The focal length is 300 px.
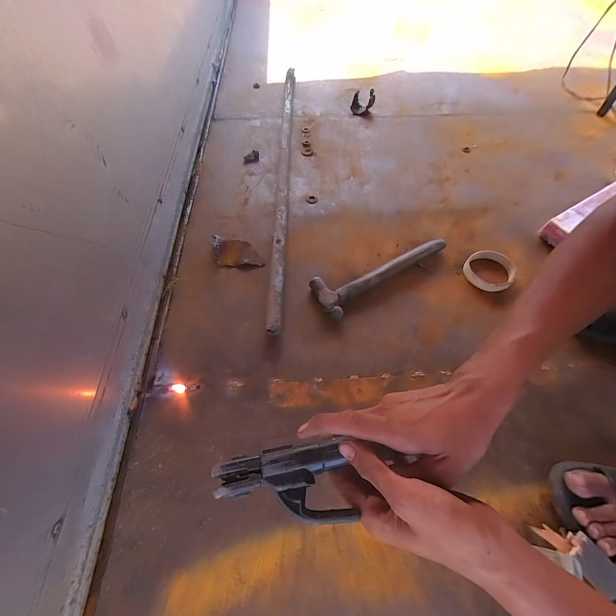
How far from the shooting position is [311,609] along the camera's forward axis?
32.4 cm

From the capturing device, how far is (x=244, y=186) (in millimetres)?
706

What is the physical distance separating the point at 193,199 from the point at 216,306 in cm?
30.4

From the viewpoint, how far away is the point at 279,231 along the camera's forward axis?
0.60m

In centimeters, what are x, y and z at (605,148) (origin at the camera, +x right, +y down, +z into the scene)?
(78.4, -42.0, 79.4)

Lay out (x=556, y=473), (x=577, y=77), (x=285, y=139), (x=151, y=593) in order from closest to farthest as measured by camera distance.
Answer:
(x=151, y=593) → (x=556, y=473) → (x=285, y=139) → (x=577, y=77)

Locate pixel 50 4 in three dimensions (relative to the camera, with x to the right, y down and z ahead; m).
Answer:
(-0.282, -0.332, 0.329)

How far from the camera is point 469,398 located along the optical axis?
0.874 feet

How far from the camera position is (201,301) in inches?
20.93

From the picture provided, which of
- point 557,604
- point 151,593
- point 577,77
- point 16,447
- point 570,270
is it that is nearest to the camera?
point 557,604

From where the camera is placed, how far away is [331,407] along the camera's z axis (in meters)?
0.44

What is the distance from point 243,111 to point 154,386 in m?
0.81

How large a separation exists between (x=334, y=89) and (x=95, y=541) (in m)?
1.19

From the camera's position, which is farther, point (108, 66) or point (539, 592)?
point (108, 66)

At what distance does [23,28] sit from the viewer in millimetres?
294

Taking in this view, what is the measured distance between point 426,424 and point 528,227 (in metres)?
0.60

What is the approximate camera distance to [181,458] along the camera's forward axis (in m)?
0.40

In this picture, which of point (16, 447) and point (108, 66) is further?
point (16, 447)

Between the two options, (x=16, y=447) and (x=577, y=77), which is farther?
(x=577, y=77)

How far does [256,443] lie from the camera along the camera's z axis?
41.5 centimetres

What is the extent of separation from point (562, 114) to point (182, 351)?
1.22m

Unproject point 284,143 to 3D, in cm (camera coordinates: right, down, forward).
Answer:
(-6.0, -41.5, 75.6)

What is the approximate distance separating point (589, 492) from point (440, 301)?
0.32m
